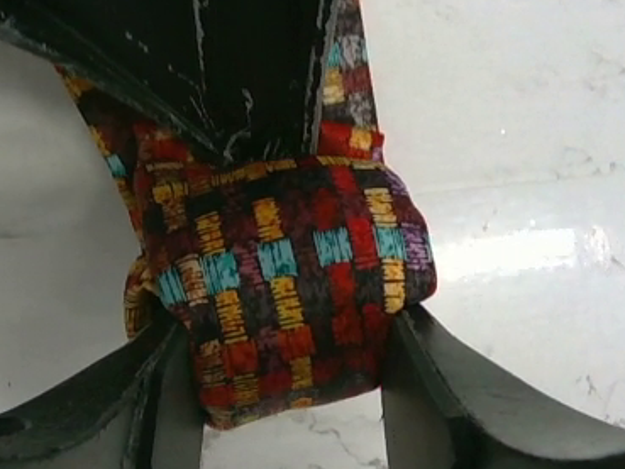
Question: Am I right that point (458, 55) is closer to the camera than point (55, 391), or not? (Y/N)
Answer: N

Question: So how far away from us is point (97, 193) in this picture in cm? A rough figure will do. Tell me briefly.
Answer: That's 17 cm.

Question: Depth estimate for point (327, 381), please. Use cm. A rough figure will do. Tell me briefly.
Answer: 13 cm, roughly.

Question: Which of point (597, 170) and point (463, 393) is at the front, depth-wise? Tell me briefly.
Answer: Point (463, 393) is in front.

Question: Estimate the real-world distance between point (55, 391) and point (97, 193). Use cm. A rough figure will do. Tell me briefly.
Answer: About 9 cm.

